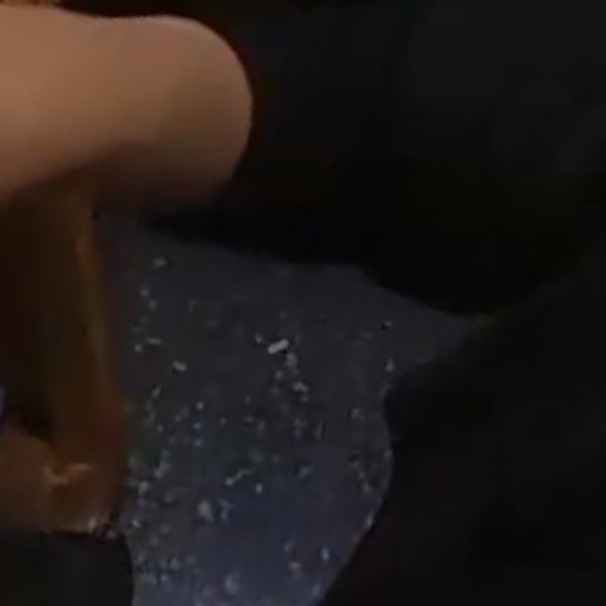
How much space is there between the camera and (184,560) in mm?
1312

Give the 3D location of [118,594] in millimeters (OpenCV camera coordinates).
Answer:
(-170, 267, 1181)

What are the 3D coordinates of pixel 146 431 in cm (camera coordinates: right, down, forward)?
(-16.9, 13.8, 138.2)

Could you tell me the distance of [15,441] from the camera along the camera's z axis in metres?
1.184

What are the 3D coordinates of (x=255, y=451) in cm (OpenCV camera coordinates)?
(-5.2, 16.0, 139.0)

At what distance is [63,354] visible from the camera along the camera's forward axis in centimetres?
118.2

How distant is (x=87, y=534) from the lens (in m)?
1.179

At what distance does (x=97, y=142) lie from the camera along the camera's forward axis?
0.299 meters

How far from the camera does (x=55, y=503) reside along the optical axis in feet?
3.926

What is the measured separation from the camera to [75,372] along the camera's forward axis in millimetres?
1192

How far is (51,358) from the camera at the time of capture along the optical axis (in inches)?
46.46

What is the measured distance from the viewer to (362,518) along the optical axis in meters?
1.358
